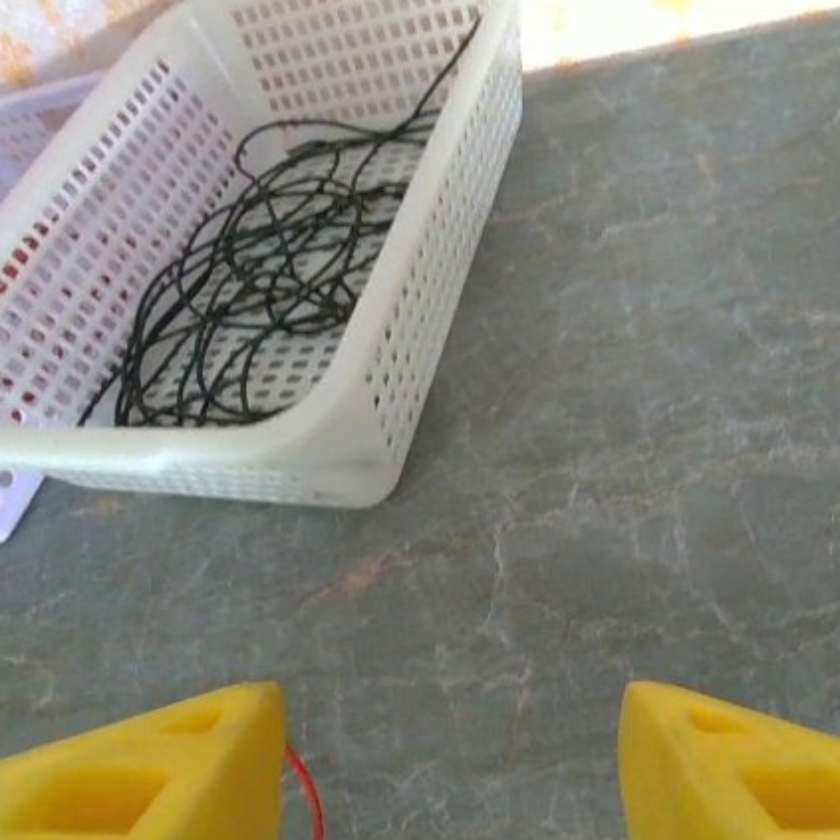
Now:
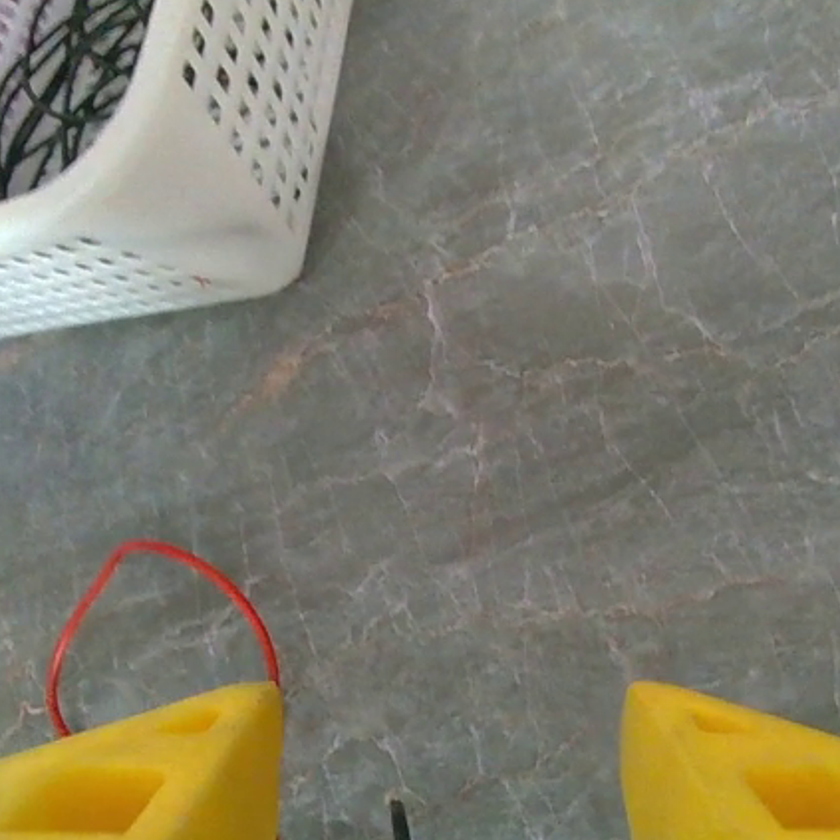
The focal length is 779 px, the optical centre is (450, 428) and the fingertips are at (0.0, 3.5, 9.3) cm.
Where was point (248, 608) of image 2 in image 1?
[305, 783]
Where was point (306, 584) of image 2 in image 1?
[356, 770]
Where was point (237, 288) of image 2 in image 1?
[339, 500]
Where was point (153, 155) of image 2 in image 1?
[331, 420]
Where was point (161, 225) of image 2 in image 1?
[311, 458]
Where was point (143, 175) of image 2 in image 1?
[319, 431]
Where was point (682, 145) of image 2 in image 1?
[717, 461]
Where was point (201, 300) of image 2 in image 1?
[303, 501]
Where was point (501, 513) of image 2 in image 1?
[537, 739]
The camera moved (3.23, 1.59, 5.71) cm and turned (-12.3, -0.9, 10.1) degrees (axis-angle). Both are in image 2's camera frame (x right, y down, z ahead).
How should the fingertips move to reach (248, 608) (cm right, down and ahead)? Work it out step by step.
Same point in image 1: (305, 783)
Lens distortion: small
Corrected for the turn = (305, 783) rotated by (12.3, 0.9, -10.1) degrees = (373, 614)
Parallax in x = 373 - 248 = 125 px
Pixels from centre = 373 - 450 = -77 px
Depth = (focal length * move right - pixels from centre * move ahead) / parallax = (779 * 3.23 - (-77) * 5.71) / 125 = (2516.17 - (-439.67)) / 125 = 2955.84 / 125 = 23.6 cm
Right of the camera = (x - centre x) * depth / focal length = (248 - 450) * 23.6 / 779 = -6.1 cm
Down from the camera = (y - centre y) * depth / focal length = (608 - 428) * 23.6 / 779 = 5.5 cm
Offset = (right, down, depth) - fingertips = (-6.1, 5.5, 23.6) - (0.0, 3.5, 9.3) = (-6.1, 2.0, 14.3) cm
Would closing now pinch that exact spot? no
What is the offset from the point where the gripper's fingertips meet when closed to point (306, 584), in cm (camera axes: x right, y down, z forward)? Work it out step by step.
Same point in image 1: (356, 770)
Lens distortion: small
Corrected for the turn = (356, 770) rotated by (12.3, 0.9, -10.1) degrees = (417, 595)
Parallax in x = 417 - 306 = 111 px
Pixels from centre = 417 - 450 = -33 px
Depth = (focal length * move right - pixels from centre * move ahead) / parallax = (779 * 3.23 - (-33) * 5.71) / 111 = (2516.17 - (-188.43)) / 111 = 2704.6 / 111 = 24.4 cm
Right of the camera = (x - centre x) * depth / focal length = (306 - 450) * 24.4 / 779 = -4.5 cm
Down from the camera = (y - centre y) * depth / focal length = (584 - 428) * 24.4 / 779 = 4.9 cm
Offset = (right, down, depth) - fingertips = (-4.5, 4.9, 24.4) - (0.0, 3.5, 9.3) = (-4.5, 1.4, 15.1) cm
Would closing now pinch that exact spot? no
